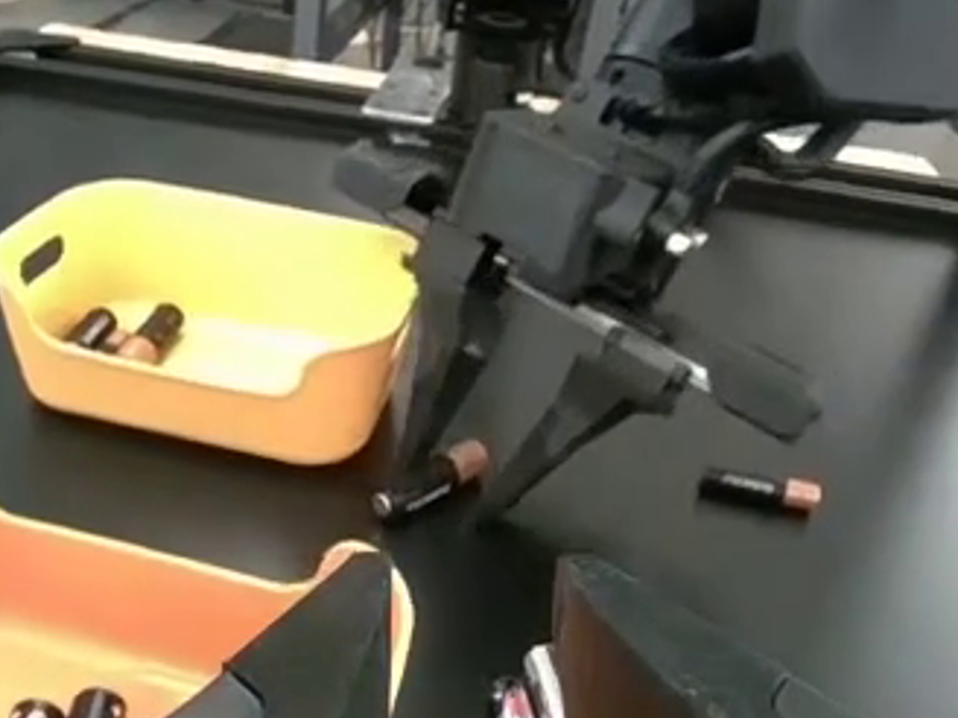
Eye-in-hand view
- Because of the yellow tray located at (x=223, y=334), which side of the frame is the risky lane, left or right? Format: JSON
- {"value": "left"}
- Turning the photo upside down by flipping it top to bottom, on which side would the yellow tray located at (x=223, y=334) appear, left or right? Format: JSON
- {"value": "left"}
